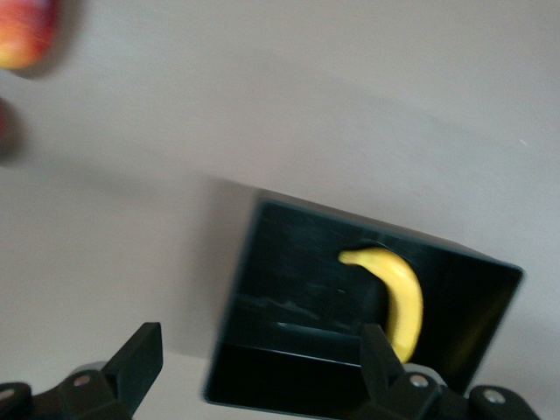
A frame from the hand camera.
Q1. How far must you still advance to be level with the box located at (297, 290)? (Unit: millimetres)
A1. Roughly 292 mm

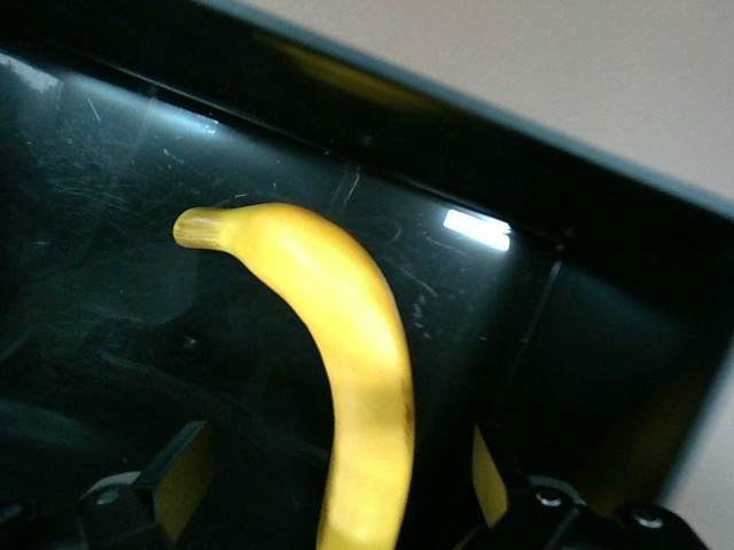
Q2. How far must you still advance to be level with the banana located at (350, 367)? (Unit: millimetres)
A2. Roughly 6 mm

